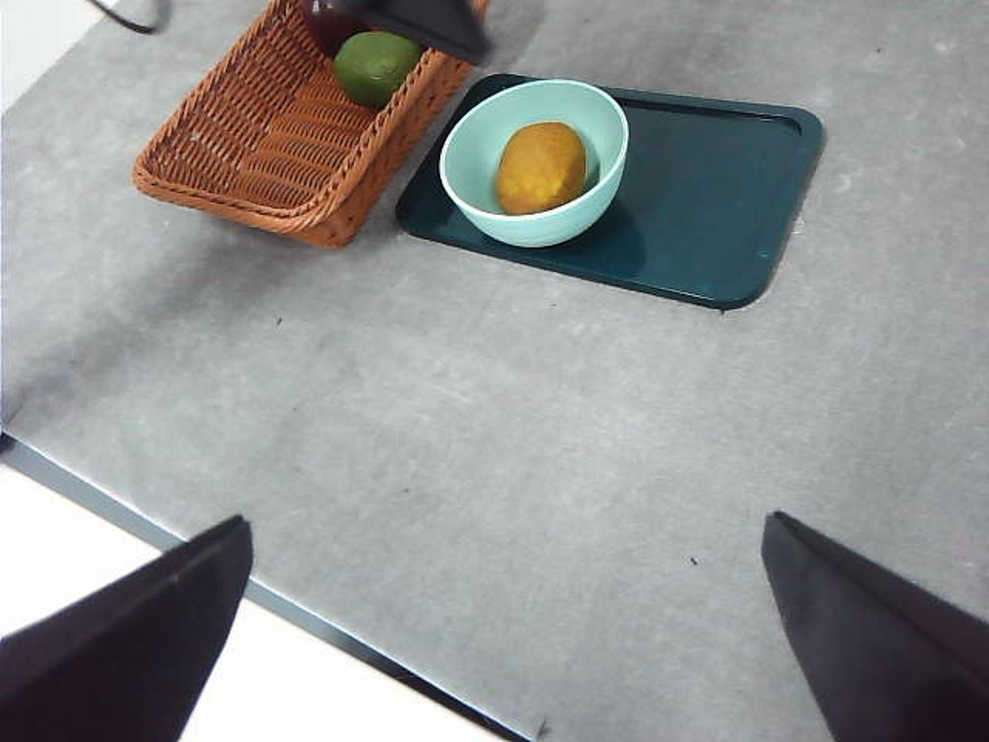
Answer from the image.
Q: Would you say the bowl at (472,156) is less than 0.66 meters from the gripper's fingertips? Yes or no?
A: Yes
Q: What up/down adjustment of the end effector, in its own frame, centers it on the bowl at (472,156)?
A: Up 0.035 meters
